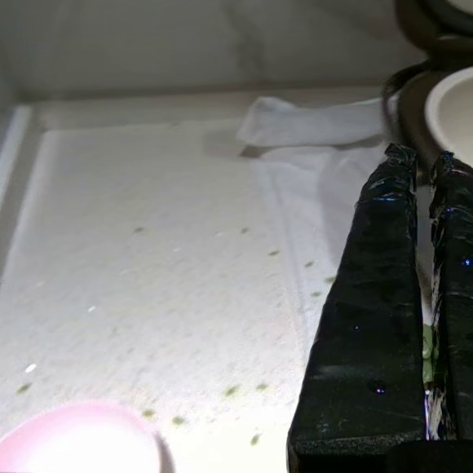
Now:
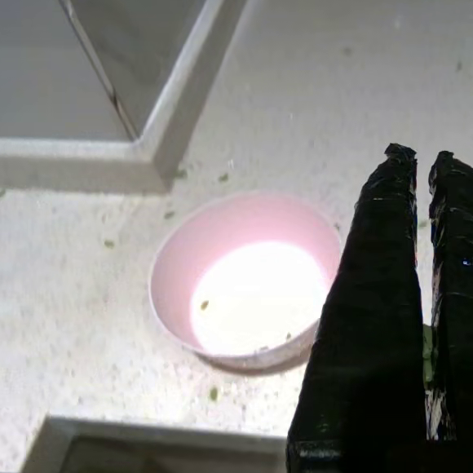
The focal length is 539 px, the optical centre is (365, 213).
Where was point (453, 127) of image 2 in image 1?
[247, 289]
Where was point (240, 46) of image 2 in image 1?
[26, 239]
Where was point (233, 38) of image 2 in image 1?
[17, 232]
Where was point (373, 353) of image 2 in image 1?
on the gripper
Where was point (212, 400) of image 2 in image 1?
out of view
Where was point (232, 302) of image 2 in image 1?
out of view
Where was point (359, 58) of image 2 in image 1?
[151, 235]
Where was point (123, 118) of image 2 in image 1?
out of view
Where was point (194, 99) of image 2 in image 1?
out of view
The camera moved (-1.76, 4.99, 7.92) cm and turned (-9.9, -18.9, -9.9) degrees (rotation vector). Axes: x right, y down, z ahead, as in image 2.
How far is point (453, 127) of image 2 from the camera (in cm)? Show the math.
Match in image 1: (247, 289)
Lens distortion: small
With the camera's turn undone = (247, 289) rotated by (9.9, 18.9, 9.9) degrees = (424, 189)
Parallax in y = 189 - 127 = 62 px
Pixels from centre = 189 - 213 = -24 px
Depth = (focal length · move down - pixels from centre · move ahead) / parallax = (539 · 4.99 - (-24) · 7.92) / 62 = (2689.61 - (-190.08)) / 62 = 2879.69 / 62 = 46.4 cm
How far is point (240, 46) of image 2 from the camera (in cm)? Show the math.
Match in image 1: (26, 239)
Lens distortion: small
With the camera's turn undone = (26, 239) rotated by (9.9, 18.9, 9.9) degrees = (243, 110)
Parallax in y = 110 - 46 = 64 px
Pixels from centre = 110 - 213 = -103 px
Depth = (focal length · move down - pixels from centre · move ahead) / parallax = (539 · 4.99 - (-103) · 7.92) / 64 = (2689.61 - (-815.76)) / 64 = 3505.37 / 64 = 54.8 cm
